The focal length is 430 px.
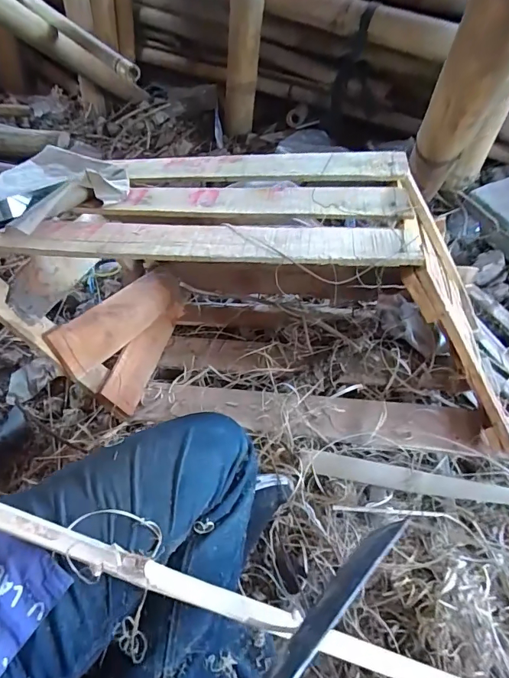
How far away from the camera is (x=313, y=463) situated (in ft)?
2.100

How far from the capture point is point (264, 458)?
0.665 meters

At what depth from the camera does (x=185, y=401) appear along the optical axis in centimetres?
71.7

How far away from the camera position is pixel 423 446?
2.136 ft

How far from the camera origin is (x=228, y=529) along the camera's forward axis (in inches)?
18.46

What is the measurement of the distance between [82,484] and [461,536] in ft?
1.689

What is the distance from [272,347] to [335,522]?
12.21 inches

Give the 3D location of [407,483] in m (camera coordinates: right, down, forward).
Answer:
(0.221, 0.211, 0.634)

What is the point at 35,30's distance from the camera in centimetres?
103.1

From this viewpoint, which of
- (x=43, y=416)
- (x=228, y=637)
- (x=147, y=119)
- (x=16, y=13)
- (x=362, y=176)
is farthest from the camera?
(x=147, y=119)

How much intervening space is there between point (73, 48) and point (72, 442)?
3.333 feet

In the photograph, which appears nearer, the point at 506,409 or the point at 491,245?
the point at 506,409

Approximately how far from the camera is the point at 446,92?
0.569 metres

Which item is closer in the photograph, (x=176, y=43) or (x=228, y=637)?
(x=228, y=637)

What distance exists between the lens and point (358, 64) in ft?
3.854

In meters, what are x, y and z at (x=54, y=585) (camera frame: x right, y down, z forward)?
(-0.183, 0.225, 0.374)

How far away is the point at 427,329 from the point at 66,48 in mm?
1128

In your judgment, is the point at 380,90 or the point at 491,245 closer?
the point at 491,245

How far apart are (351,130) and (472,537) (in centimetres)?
117.1

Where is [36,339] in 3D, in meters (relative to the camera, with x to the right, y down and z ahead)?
(-0.317, 0.002, 0.597)

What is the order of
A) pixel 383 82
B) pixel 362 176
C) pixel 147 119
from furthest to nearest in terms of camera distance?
1. pixel 147 119
2. pixel 383 82
3. pixel 362 176

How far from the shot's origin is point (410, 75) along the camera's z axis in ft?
3.669

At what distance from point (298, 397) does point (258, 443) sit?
0.097 m
